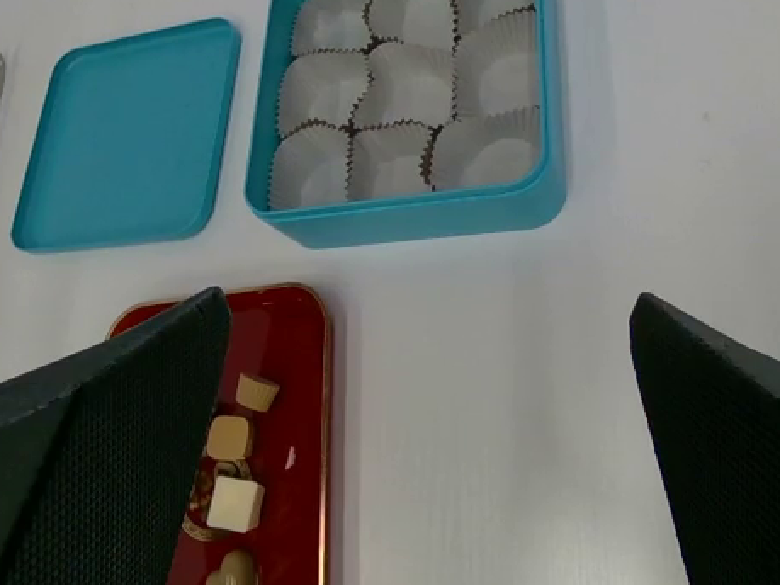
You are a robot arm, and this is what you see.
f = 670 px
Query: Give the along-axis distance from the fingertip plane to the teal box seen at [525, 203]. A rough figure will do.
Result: About 16 cm
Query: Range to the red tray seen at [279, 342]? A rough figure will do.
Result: About 42 cm
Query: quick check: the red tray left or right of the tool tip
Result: Left
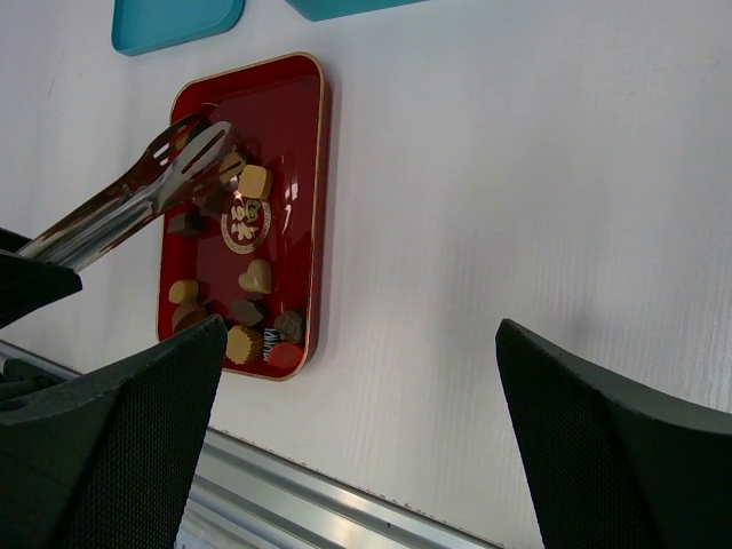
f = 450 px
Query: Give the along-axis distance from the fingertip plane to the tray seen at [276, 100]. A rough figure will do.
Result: About 25 cm
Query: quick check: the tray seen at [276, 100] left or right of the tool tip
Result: Left
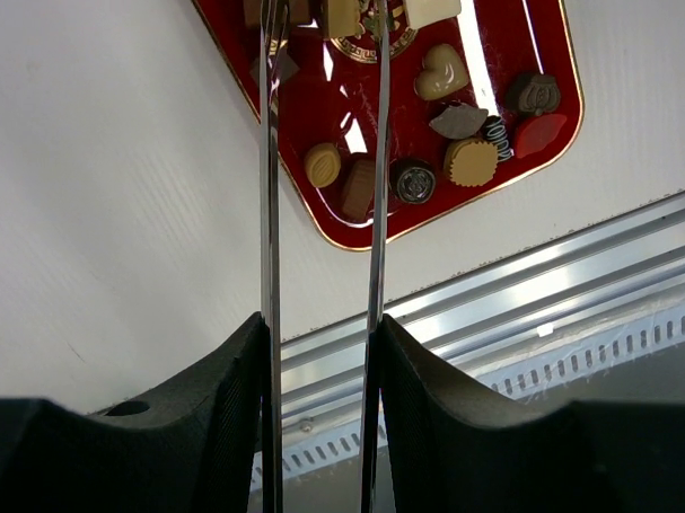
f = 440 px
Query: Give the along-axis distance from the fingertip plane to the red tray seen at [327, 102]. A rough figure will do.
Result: About 16 cm
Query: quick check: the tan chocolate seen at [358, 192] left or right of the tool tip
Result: Right
